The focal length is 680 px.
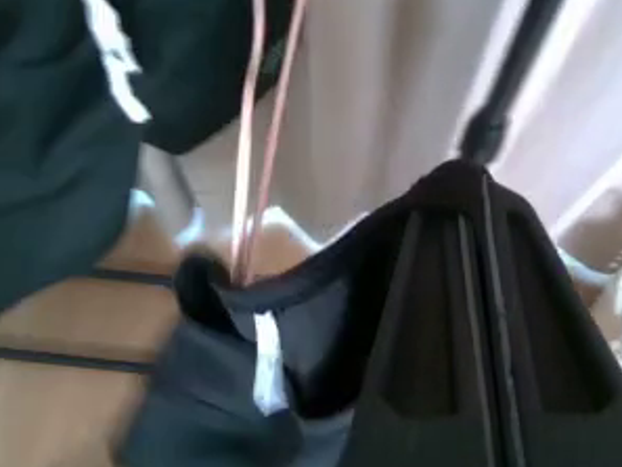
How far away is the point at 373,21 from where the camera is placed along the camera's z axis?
781 mm

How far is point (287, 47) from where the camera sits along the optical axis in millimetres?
701

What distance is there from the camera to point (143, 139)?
0.665m

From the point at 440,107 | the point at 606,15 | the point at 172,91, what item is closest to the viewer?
the point at 172,91

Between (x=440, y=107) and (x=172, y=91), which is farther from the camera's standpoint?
(x=440, y=107)

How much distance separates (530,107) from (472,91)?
189 mm

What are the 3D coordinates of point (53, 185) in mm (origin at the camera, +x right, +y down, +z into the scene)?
(-222, -42, 639)

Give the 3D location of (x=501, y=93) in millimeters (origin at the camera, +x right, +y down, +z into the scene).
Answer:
(129, -95, 445)

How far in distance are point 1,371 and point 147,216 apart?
0.365 metres

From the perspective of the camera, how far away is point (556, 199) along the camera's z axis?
1.010 m

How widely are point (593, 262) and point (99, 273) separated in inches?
36.81

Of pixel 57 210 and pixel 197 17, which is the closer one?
pixel 197 17

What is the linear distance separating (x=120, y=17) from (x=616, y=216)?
909mm

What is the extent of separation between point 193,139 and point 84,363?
68.6cm

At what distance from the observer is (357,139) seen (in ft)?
3.330

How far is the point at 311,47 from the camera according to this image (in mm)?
742

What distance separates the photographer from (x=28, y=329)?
4.251 ft

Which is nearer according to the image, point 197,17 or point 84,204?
point 197,17

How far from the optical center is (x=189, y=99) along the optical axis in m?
0.641

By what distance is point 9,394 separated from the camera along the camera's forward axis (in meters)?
1.242

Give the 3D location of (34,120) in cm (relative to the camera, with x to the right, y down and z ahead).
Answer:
(-19.2, -8.0, 51.6)

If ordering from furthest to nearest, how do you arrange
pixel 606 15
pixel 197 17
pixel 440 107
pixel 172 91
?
1. pixel 440 107
2. pixel 606 15
3. pixel 172 91
4. pixel 197 17

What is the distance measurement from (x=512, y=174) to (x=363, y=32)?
402 millimetres
